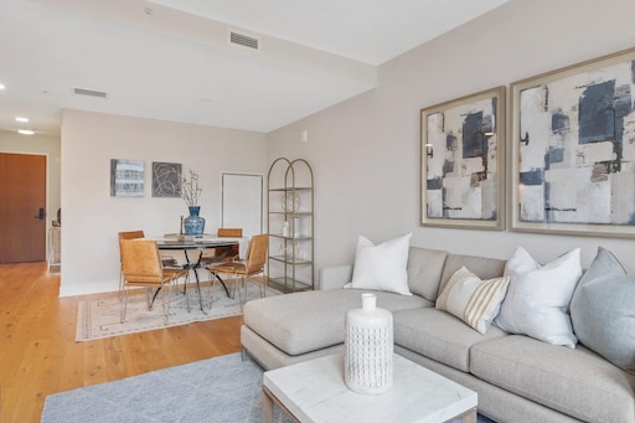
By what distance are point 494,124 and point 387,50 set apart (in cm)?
137

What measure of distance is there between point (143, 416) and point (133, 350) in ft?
3.84

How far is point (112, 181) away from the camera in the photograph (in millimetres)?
5419

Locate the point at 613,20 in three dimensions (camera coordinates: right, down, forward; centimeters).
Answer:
(175, -113, 212)

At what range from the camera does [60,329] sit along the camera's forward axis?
3.77 m

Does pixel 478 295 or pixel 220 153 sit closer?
pixel 478 295

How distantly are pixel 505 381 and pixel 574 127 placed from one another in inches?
63.0

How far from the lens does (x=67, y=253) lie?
5.13 meters

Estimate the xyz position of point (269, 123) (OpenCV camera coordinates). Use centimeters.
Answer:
(-73, -137, 590)

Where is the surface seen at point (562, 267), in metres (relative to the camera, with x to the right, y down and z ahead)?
(1.35, 0.31, 1.98)

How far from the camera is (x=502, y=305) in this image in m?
2.13

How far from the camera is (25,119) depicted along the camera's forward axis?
5.78 m

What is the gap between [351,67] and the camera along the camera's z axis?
12.3 feet

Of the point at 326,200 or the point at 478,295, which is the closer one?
the point at 478,295

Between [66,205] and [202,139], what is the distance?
204 cm

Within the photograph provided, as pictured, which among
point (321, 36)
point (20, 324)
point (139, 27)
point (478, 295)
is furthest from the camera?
point (20, 324)

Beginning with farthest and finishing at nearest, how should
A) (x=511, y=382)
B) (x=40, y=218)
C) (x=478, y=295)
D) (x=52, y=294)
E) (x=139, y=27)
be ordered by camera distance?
1. (x=40, y=218)
2. (x=52, y=294)
3. (x=139, y=27)
4. (x=478, y=295)
5. (x=511, y=382)

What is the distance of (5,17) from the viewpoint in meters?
2.66

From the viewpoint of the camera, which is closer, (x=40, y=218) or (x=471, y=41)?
(x=471, y=41)

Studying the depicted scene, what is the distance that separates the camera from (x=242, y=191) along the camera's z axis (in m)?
6.43

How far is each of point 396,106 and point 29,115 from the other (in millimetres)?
5148

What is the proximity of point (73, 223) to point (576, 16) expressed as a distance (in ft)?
19.1

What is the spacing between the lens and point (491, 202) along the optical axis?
2773 millimetres
